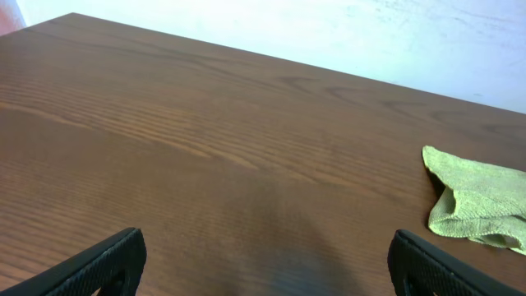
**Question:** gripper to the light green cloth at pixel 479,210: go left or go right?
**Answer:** right

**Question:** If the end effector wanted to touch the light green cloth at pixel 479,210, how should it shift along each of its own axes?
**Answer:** right by 26.0 cm, then down by 13.5 cm, then forward by 18.4 cm

